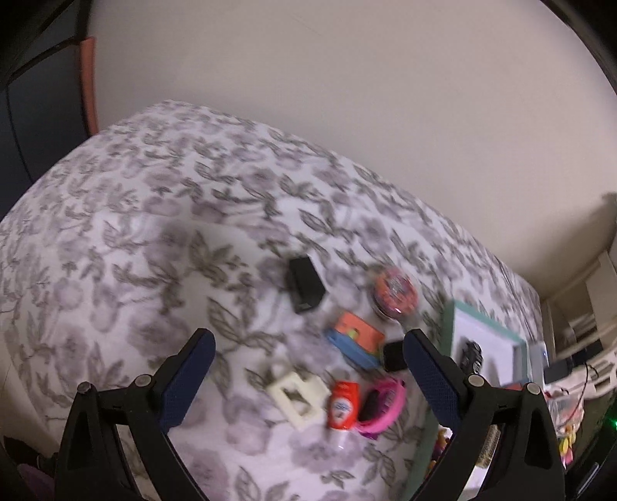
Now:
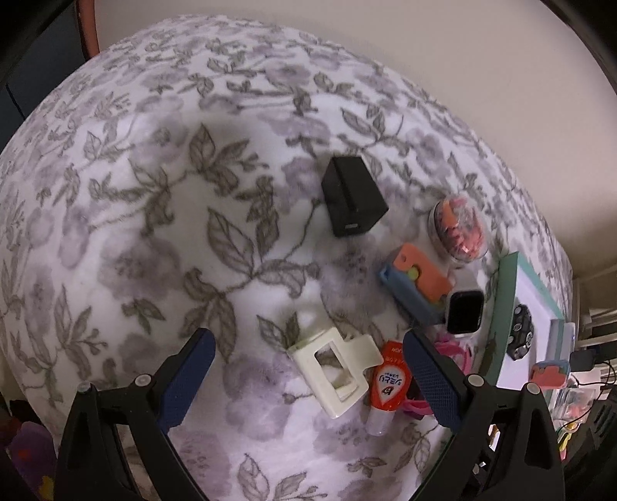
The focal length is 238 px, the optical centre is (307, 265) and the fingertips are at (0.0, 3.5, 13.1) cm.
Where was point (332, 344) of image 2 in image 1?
[294, 384]
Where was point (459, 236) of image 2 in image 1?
[392, 301]
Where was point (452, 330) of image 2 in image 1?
[390, 370]
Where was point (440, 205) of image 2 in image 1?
[377, 280]
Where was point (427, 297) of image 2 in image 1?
[366, 350]
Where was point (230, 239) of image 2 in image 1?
[224, 318]
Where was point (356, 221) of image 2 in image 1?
[308, 304]
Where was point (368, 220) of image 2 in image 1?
[315, 301]
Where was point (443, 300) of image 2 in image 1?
[378, 350]
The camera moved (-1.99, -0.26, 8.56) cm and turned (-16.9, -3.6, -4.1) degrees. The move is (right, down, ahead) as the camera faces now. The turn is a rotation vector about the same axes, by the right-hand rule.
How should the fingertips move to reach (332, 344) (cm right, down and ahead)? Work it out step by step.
In image 1: (294, 384)
Lens distortion: too large to triangulate
Depth by eye ~ 14.2 cm
Right of the camera ~ 1.6 cm
Down from the camera ~ 5.0 cm
From the fingertips = (right, down, depth) - fingertips = (1.6, 5.0, 14.2) - (0.0, 3.5, 13.1) = (1.6, 1.5, 1.1) cm
If I closed now, would that point be between the fingertips? maybe
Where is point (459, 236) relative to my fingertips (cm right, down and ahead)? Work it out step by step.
In image 1: (392, 301)
Lens distortion: too large to triangulate
Depth by eye ~ 18.1 cm
Right of the camera ~ 13.7 cm
Down from the camera ~ -2.6 cm
From the fingertips = (right, down, depth) - fingertips = (13.7, -2.6, 18.1) - (0.0, 3.5, 13.1) = (13.7, -6.1, 5.0) cm
If I closed now, would that point be between the fingertips? no
